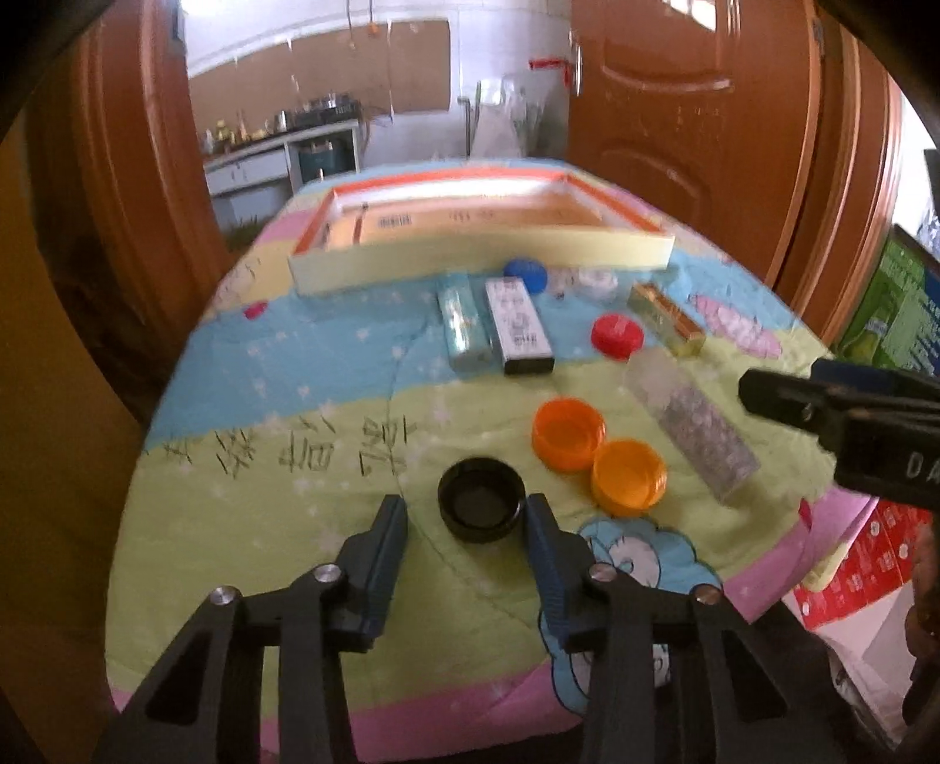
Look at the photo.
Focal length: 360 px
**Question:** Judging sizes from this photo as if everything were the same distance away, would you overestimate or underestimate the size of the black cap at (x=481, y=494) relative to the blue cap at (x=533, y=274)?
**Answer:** overestimate

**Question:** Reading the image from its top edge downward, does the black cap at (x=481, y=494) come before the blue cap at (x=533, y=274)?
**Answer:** no

